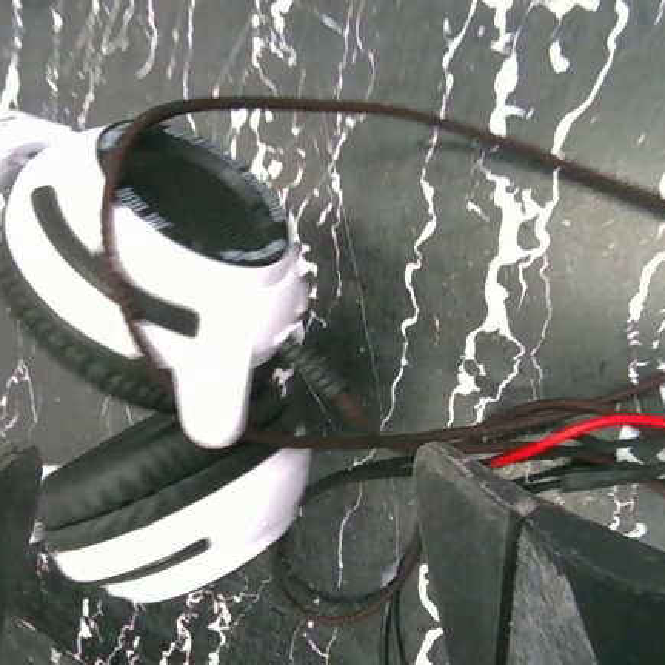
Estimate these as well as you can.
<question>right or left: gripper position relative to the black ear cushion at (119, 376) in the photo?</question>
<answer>right</answer>
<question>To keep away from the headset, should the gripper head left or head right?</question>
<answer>right</answer>
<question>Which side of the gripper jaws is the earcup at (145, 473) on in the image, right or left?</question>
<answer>left</answer>
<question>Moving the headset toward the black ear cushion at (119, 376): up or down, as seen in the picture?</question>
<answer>up</answer>
